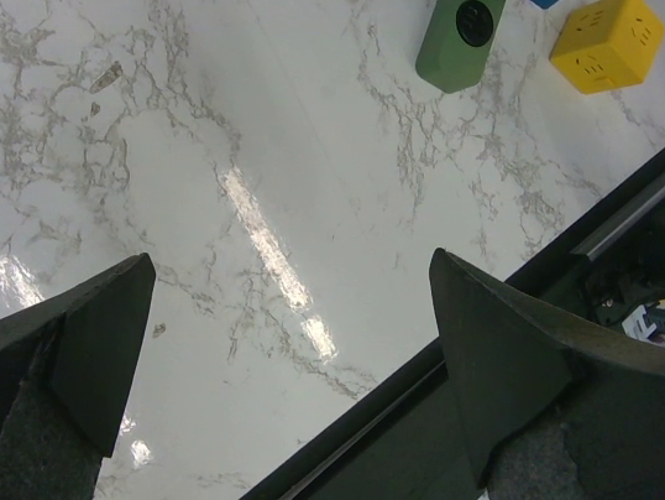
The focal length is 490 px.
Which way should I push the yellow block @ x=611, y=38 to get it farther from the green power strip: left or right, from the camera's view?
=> right
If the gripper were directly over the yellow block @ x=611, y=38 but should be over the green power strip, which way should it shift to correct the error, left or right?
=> left
